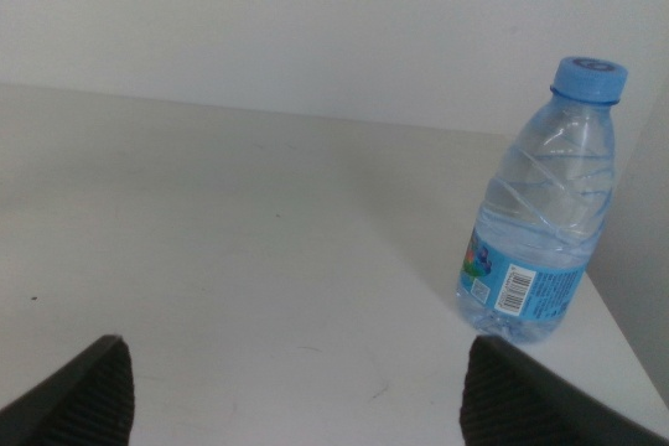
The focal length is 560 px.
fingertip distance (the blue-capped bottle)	0.229 metres
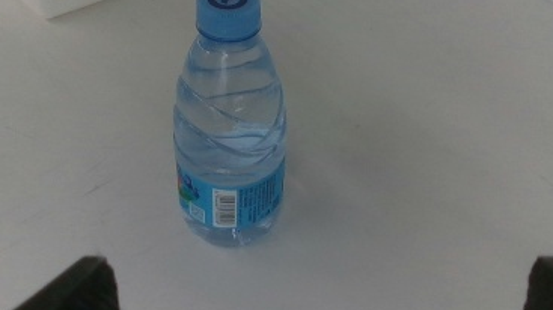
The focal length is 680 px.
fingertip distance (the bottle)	0.235 metres
